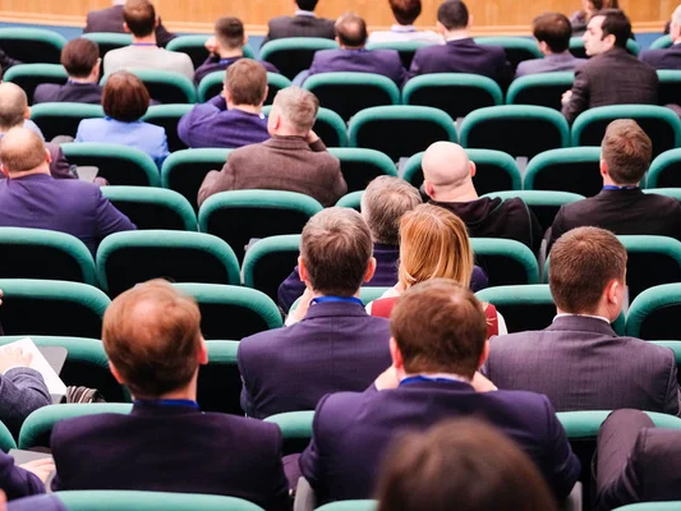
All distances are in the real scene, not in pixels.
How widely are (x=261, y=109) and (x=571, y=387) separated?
5.42 metres

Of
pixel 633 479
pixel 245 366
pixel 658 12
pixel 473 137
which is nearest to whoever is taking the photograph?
pixel 633 479

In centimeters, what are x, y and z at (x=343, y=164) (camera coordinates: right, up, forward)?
(1, 43, 955)

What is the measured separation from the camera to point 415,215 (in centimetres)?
649

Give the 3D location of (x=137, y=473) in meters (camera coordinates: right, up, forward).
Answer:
(-0.45, -0.49, 4.53)

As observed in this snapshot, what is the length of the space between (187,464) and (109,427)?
8.2 inches

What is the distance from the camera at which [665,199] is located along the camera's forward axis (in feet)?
26.4

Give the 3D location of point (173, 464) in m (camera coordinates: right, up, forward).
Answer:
(-0.38, -0.47, 4.55)

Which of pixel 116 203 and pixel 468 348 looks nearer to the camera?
pixel 468 348

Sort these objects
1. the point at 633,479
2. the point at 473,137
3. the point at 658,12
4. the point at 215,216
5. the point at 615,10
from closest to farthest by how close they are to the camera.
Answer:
the point at 633,479, the point at 215,216, the point at 473,137, the point at 615,10, the point at 658,12

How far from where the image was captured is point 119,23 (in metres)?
15.6

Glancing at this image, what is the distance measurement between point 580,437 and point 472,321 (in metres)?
0.48

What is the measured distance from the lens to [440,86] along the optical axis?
37.7 ft

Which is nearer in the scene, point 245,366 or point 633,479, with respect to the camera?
point 633,479

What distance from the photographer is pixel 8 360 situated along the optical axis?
19.2ft

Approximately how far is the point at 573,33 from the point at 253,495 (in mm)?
11171

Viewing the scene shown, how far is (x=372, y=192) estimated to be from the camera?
7.40 metres

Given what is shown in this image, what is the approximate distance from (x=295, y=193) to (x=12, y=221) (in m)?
1.18

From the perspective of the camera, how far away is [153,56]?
42.2 feet

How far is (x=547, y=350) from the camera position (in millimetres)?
5599

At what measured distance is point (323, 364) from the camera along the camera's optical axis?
222 inches

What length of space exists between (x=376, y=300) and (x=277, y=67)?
7.46m
